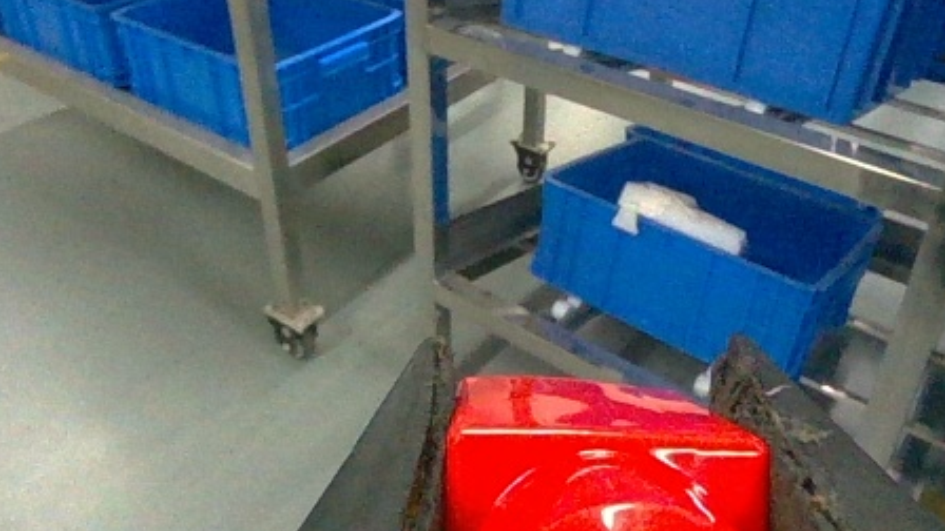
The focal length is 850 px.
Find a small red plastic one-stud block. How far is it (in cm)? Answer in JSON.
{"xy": [606, 504], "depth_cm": 7.3}
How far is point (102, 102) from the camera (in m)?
1.568
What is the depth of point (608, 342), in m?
1.443
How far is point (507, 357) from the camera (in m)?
1.552
